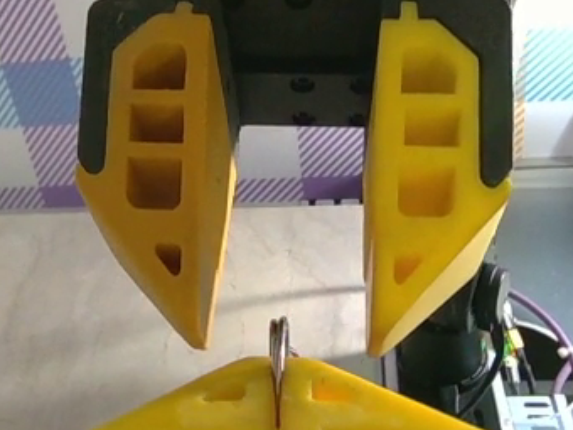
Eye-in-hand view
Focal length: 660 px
- Need depth of the spot at pixel (531, 211) from the camera.
A. 0.707 metres
B. 0.478 metres
- A
- Need depth of the spot at pixel (184, 142) from the camera.
A. 0.530 metres
B. 0.129 metres
C. 0.206 metres
D. 0.331 metres
- B
- Need depth of the spot at pixel (439, 179) from the camera.
A. 0.126 metres
B. 0.252 metres
C. 0.503 metres
- A
- Need depth of the spot at pixel (74, 17) from the camera.
A. 0.199 metres
B. 0.383 metres
C. 0.738 metres
- C
- Need depth of the spot at pixel (310, 34) from the camera.
A. 0.162 metres
B. 0.332 metres
- A
- Need depth of the spot at pixel (123, 191) from the camera.
A. 0.212 metres
B. 0.126 metres
- B
- Estimate the real-world distance between the spot at pixel (184, 142) and the spot at pixel (531, 211).
A. 0.642 metres
B. 1.004 metres
C. 1.570 metres
D. 0.410 metres
- A
